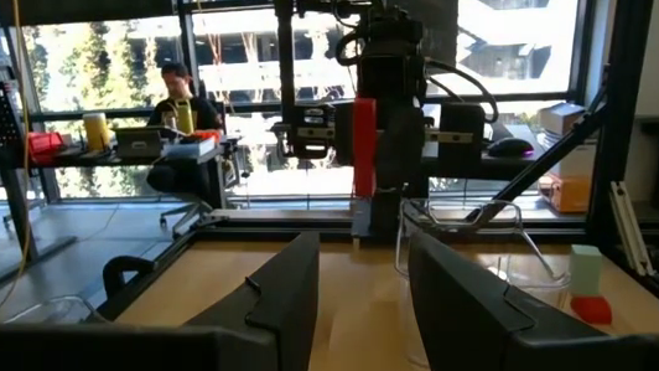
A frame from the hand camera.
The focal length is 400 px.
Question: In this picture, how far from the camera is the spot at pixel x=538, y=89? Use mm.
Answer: 3262 mm

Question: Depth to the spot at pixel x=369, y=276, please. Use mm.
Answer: 637 mm

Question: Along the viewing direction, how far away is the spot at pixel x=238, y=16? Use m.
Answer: 3.20 m

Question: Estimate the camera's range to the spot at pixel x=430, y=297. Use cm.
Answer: 9 cm

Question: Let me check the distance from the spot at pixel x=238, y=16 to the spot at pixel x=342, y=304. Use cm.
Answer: 314 cm

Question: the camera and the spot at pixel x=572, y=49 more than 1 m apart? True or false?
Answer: True

